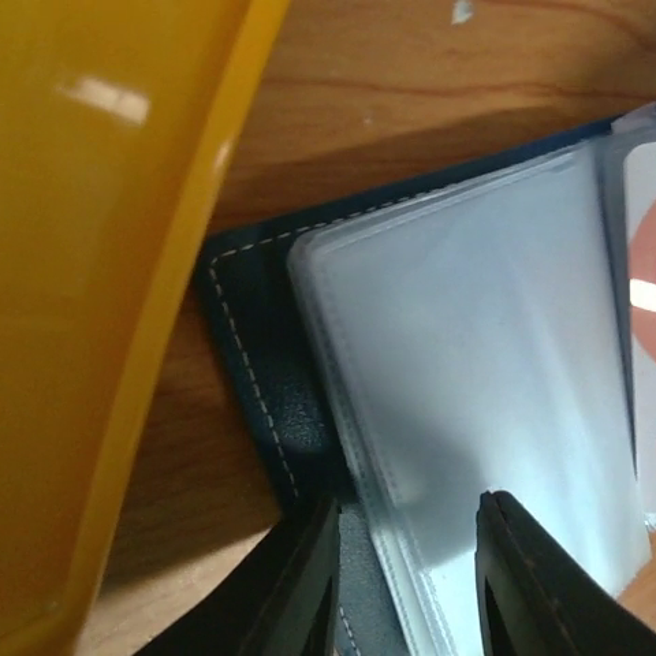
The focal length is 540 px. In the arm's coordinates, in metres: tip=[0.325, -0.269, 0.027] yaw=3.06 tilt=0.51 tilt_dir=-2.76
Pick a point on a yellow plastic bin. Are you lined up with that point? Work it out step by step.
Yellow plastic bin: at (107, 108)
Where the gripper would land: (406, 525)
Gap right in the picture ≈ -0.041 m
Gap up in the picture ≈ 0.068 m
Picture right, in the arm's axes = (cos(yaw), sin(yaw)) = (cos(3.06), sin(3.06)) = (-0.997, 0.082)
Picture up, in the arm's axes = (-sin(yaw), cos(yaw)) = (-0.082, -0.997)
Move = gap right × picture right + gap up × picture up = -0.041 × (-0.997, 0.082) + 0.068 × (-0.082, -0.997) = (0.035, -0.071) m
Target = tip + move = (0.325, -0.269) + (0.035, -0.071) = (0.360, -0.340) m
Length of the move = √(0.035² + (-0.071)²) = 0.079 m
Lined up (within 0.02 m)? 0.079 ≥ 0.02, so no
